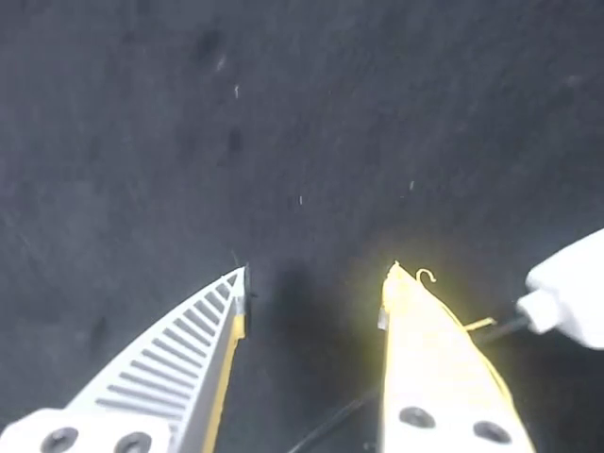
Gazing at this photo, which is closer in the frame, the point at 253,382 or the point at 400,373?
the point at 400,373

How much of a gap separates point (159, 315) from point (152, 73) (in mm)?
77

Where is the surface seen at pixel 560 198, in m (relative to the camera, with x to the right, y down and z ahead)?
(0.081, -0.006, 0.129)

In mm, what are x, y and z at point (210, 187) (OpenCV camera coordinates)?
(-25, -10, 135)

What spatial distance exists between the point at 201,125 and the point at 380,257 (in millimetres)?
69

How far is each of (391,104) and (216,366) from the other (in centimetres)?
9.0

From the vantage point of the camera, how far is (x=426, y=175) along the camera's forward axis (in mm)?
131

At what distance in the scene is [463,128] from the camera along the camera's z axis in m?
0.130

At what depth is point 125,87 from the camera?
0.137m

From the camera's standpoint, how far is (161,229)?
136mm

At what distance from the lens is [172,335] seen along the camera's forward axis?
3.70 inches

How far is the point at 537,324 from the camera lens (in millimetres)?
124

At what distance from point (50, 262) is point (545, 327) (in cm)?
15.2

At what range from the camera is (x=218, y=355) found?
0.094 m

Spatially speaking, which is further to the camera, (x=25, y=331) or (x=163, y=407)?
(x=25, y=331)

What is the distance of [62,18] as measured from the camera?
137mm

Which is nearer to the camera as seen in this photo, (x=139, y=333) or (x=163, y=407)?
(x=163, y=407)

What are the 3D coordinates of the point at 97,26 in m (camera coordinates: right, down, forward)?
(-0.061, -0.061, 0.137)

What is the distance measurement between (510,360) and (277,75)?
0.112 metres

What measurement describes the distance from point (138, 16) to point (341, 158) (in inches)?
3.07

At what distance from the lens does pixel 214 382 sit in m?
0.090
